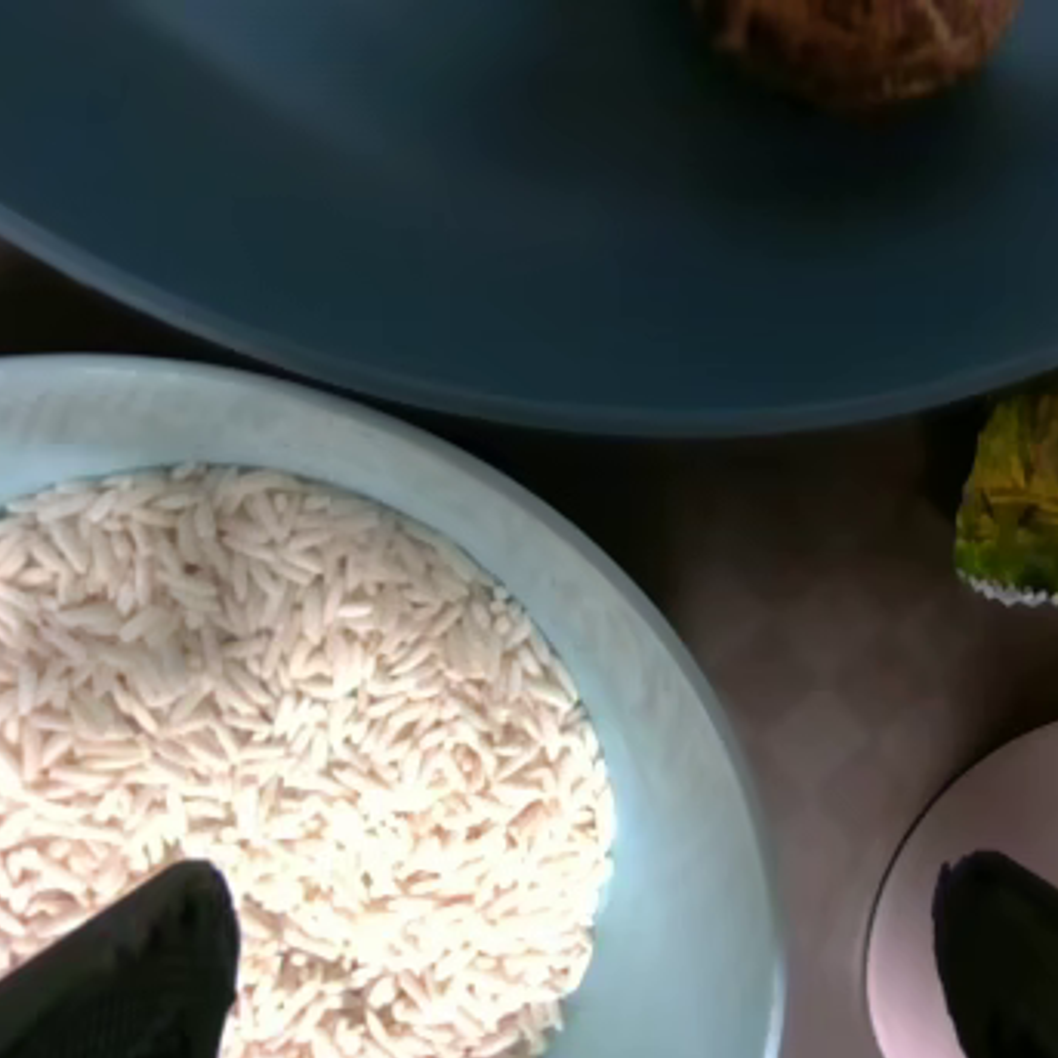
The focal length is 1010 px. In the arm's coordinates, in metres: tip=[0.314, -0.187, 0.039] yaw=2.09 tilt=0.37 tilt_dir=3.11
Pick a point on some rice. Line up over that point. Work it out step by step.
Rice: at (198, 667)
Spot straight below the gripper: (536, 806)
Gap right in the image ≈ -0.039 m
Gap up in the image ≈ 0.018 m
Image right, in the arm's axes = (cos(yaw), sin(yaw)) = (cos(2.09), sin(2.09)) = (-0.496, 0.868)
Image up, in the arm's axes = (-sin(yaw), cos(yaw)) = (-0.868, -0.496)
Move = gap right · image right + gap up · image up = -0.039 · (-0.496, 0.868) + 0.018 · (-0.868, -0.496) = (0.004, -0.043) m
Target = tip + move = (0.314, -0.187) + (0.004, -0.043) = (0.318, -0.230) m
Distance to move = √(0.004² + (-0.043)²) = 0.043 m
Lined up already (within 0.02 m)? 0.043 ≥ 0.02, so no
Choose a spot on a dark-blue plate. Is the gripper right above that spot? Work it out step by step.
Dark-blue plate: at (473, 202)
Spot straight below the gripper: (536, 806)
Gap right in the image ≈ -0.007 m
Gap up in the image ≈ 0.070 m
Image right, in the arm's axes = (cos(yaw), sin(yaw)) = (cos(2.09), sin(2.09)) = (-0.496, 0.868)
Image up, in the arm's axes = (-sin(yaw), cos(yaw)) = (-0.868, -0.496)
Move = gap right · image right + gap up · image up = -0.007 · (-0.496, 0.868) + 0.070 · (-0.868, -0.496) = (-0.057, -0.041) m
Target = tip + move = (0.314, -0.187) + (-0.057, -0.041) = (0.257, -0.228) m
Distance to move = √((-0.057)² + (-0.041)²) = 0.070 m
Lined up (within 0.02 m)? 0.070 ≥ 0.02, so no
